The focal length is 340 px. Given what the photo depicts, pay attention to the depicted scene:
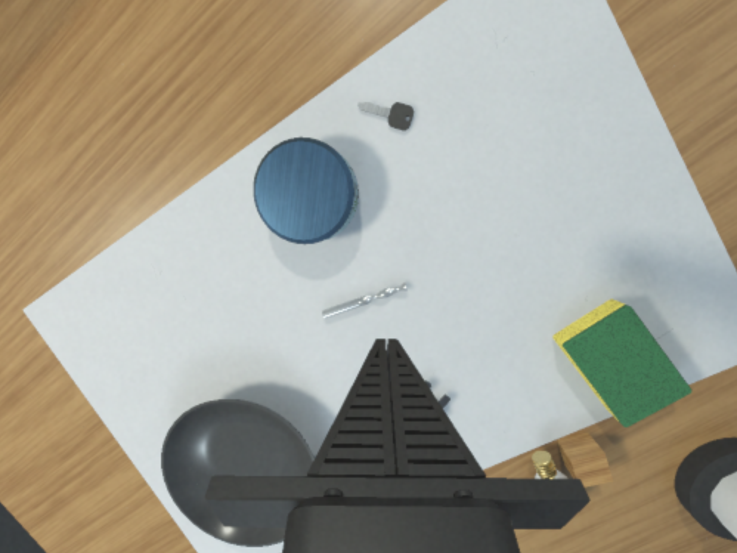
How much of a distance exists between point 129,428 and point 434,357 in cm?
34.8

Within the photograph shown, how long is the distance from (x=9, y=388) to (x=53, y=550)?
22.2 cm

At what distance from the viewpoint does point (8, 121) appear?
327 mm

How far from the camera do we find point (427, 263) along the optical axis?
0.306m

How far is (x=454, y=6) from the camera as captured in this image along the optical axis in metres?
0.268

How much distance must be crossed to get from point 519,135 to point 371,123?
0.122 metres

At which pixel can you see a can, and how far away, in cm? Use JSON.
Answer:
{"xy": [304, 191], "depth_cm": 27.2}

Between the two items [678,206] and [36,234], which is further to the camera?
[36,234]

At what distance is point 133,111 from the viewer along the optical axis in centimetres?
31.2

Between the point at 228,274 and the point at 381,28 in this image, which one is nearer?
the point at 381,28

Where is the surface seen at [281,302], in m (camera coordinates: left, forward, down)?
(0.085, 0.328, 0.025)

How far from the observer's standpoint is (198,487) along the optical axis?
0.359 m

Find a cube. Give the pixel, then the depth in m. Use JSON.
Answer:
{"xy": [585, 460], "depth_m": 0.293}

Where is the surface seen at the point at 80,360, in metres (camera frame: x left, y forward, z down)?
(0.316, 0.367, 0.092)

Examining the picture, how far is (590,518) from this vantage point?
13.10 inches

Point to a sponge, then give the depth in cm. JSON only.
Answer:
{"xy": [622, 362], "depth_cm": 27.7}

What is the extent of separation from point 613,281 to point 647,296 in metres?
0.031

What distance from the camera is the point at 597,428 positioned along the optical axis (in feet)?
1.036

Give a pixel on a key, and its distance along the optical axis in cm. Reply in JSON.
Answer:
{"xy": [392, 114], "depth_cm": 28.4}

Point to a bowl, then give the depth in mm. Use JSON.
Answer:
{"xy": [229, 451], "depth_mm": 361}

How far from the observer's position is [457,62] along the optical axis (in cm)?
27.5

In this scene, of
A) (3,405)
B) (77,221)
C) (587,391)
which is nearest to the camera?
(587,391)
